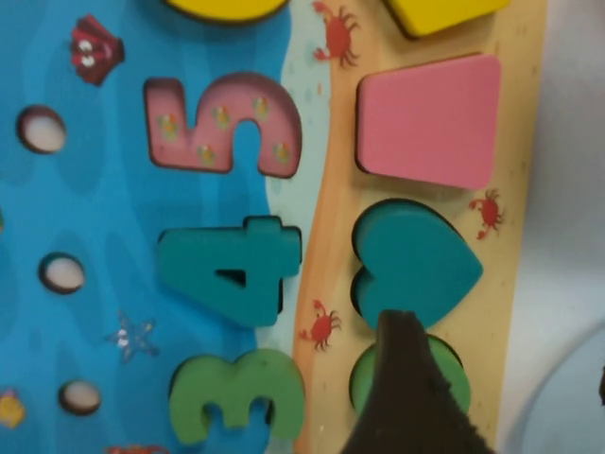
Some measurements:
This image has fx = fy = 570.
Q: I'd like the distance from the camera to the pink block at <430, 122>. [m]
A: Approximately 0.145 meters.
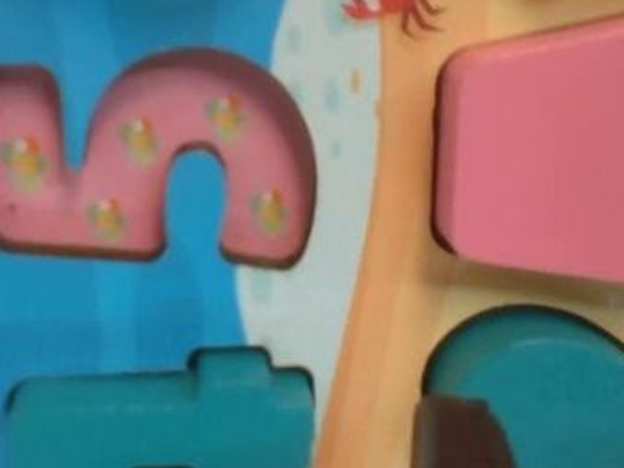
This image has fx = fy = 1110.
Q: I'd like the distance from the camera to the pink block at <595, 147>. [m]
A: Approximately 0.129 meters.
